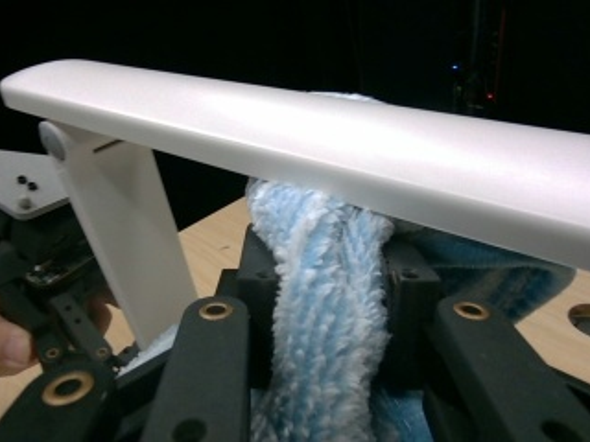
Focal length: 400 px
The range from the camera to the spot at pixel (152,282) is 192 mm.
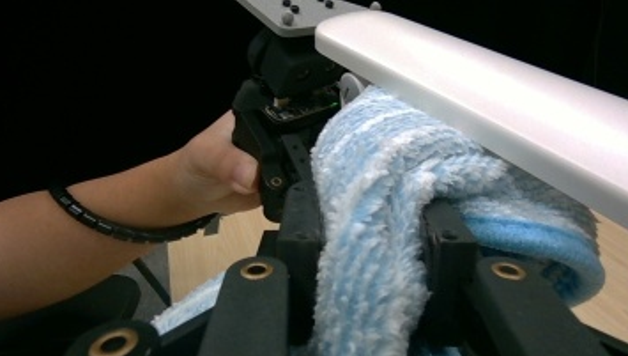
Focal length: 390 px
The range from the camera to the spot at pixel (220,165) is 228 mm.
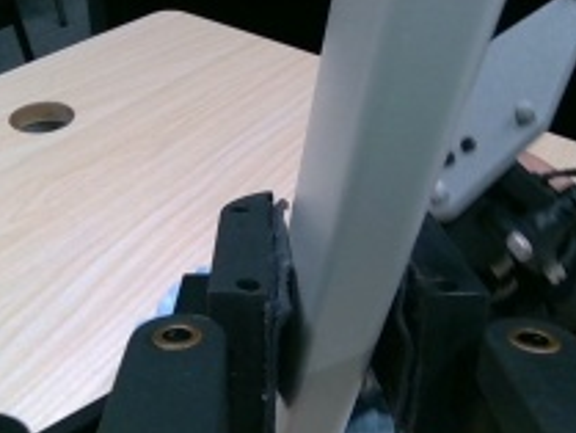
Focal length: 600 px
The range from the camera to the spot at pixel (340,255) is 72 mm.
